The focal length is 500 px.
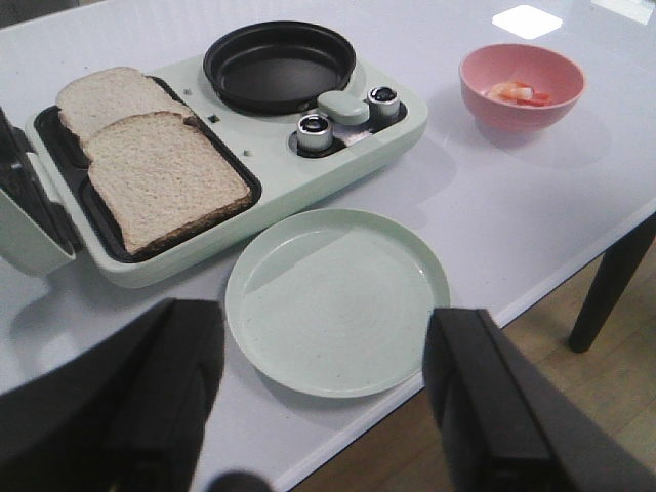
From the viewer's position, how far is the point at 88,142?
0.455 meters

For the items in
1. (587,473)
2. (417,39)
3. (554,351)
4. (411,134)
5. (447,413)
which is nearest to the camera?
(587,473)

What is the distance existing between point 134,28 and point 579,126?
2.089ft

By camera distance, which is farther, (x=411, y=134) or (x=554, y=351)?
(x=554, y=351)

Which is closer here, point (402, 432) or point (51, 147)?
point (51, 147)

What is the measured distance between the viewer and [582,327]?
115.9 cm

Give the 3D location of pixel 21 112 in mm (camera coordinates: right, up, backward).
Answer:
(-377, 136, -620)

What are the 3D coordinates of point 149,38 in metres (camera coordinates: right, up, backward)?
(-0.264, 0.271, -0.743)

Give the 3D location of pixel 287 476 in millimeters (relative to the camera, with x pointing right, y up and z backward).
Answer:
(-28, -171, -342)

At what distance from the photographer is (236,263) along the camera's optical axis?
43.0cm

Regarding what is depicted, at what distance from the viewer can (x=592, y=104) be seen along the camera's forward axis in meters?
0.614

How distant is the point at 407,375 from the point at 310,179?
185 millimetres

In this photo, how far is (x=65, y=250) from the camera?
34.6cm

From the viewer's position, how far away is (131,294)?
439mm

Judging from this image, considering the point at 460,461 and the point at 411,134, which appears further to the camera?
the point at 411,134

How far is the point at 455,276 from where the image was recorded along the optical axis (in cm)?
44.7

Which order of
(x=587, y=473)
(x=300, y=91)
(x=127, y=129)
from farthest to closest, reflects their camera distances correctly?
(x=300, y=91) > (x=127, y=129) > (x=587, y=473)

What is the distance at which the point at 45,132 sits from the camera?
0.497 metres

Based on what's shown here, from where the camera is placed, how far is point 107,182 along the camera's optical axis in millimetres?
415

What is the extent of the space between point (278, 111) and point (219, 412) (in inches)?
11.30

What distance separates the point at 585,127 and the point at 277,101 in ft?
1.173

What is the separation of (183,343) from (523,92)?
1.861 feet

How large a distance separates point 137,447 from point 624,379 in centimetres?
139.1
